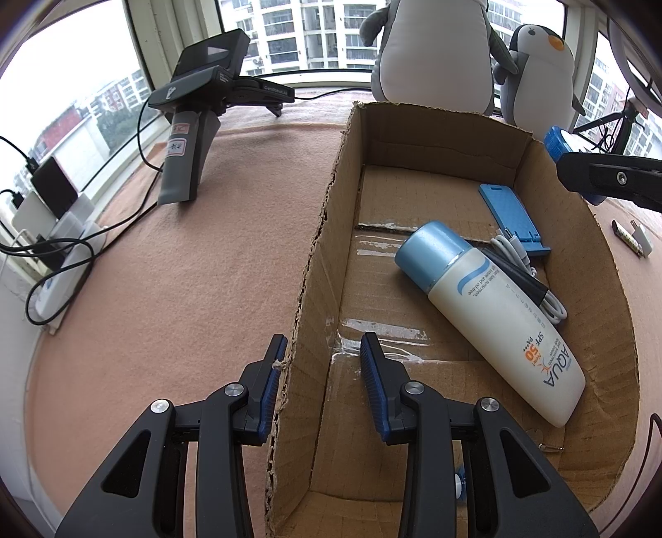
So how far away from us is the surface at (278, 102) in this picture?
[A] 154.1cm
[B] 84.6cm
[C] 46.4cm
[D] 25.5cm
[D] 25.5cm
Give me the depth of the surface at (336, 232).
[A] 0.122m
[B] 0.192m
[A] 0.122m
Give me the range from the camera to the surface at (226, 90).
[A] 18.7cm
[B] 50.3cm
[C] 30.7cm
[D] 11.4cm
[A] 18.7cm
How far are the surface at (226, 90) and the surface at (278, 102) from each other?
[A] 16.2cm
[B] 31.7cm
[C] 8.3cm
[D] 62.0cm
[C] 8.3cm
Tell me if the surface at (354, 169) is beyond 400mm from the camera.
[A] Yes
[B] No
[B] No
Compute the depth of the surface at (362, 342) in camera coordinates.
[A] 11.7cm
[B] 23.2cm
[A] 11.7cm
